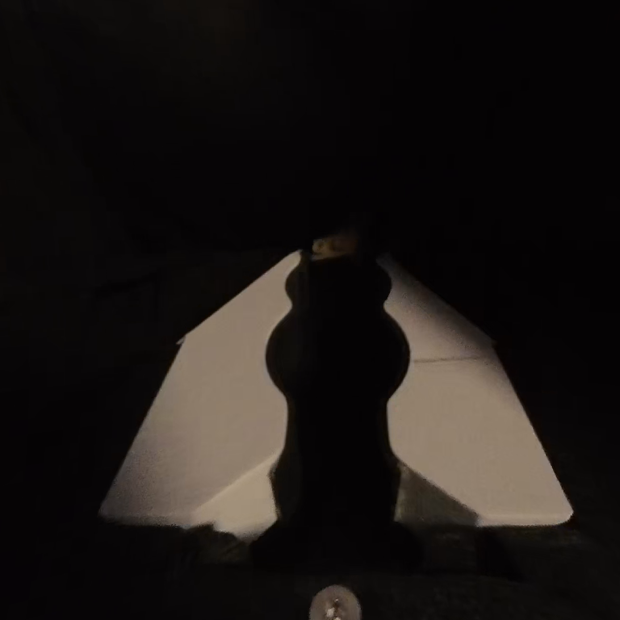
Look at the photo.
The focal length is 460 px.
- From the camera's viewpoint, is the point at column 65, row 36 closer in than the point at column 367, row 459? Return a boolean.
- true
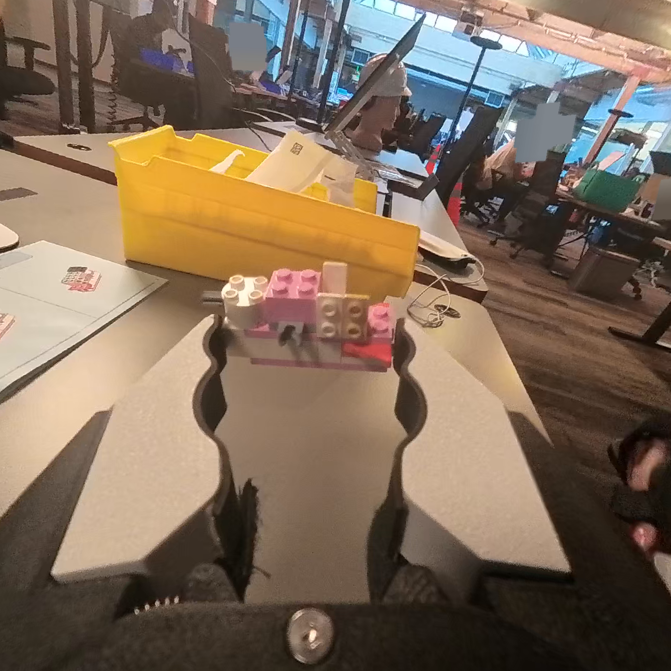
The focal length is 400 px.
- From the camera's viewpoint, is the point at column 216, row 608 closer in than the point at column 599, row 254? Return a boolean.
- true
